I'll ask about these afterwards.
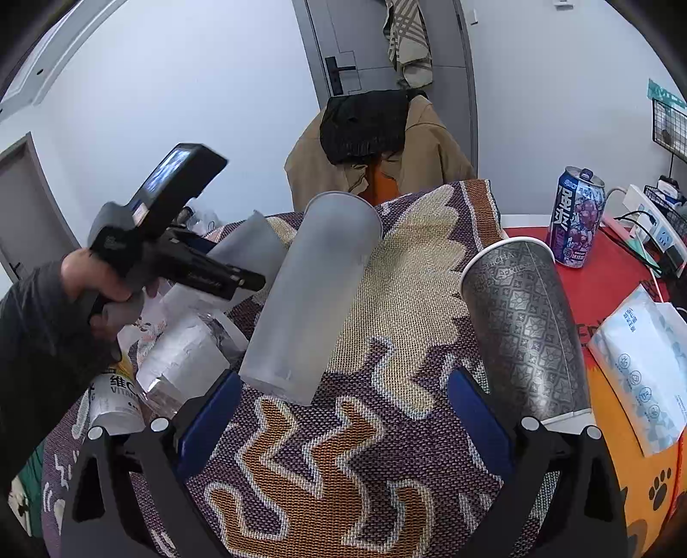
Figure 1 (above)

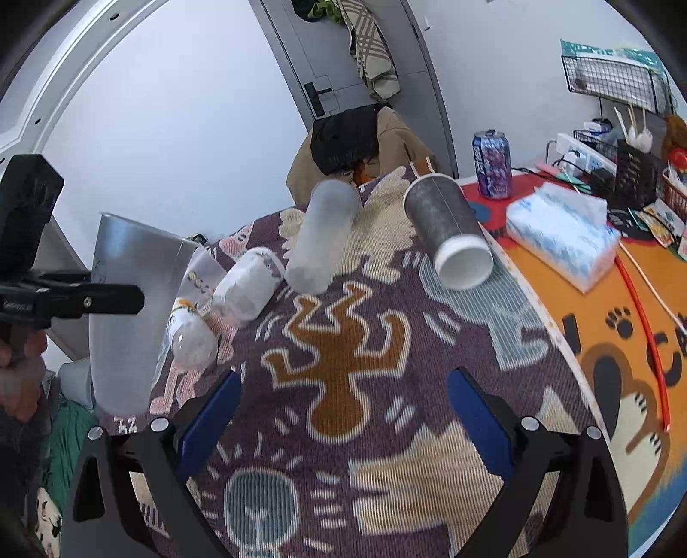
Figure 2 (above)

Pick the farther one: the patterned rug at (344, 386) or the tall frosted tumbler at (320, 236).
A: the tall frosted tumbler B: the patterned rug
A

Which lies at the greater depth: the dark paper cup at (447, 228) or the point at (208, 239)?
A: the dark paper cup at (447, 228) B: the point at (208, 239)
B

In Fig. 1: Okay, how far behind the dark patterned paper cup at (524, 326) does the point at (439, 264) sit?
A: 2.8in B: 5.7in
B

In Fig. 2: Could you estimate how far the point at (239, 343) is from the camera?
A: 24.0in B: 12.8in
B

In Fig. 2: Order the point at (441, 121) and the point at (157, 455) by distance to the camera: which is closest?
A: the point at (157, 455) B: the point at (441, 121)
A

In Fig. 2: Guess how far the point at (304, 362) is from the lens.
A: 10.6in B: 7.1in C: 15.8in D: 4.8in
A

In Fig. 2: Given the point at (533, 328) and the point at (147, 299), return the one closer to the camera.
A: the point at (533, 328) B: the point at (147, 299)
B

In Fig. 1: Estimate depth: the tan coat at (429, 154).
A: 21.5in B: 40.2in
A

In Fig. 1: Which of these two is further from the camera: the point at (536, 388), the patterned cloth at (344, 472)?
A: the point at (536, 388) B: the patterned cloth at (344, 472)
B

